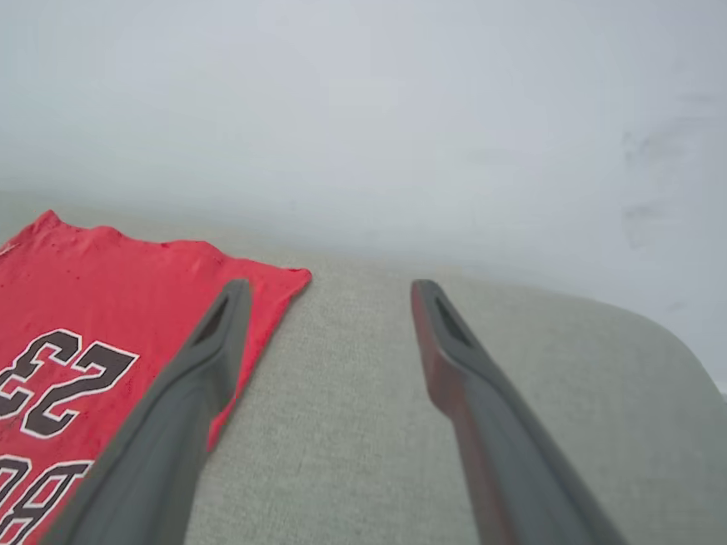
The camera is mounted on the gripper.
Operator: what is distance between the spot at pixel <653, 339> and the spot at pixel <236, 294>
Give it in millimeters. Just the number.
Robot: 448
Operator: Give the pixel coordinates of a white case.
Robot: white case not visible
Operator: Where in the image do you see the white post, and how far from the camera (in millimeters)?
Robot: white post not visible
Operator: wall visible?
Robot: yep
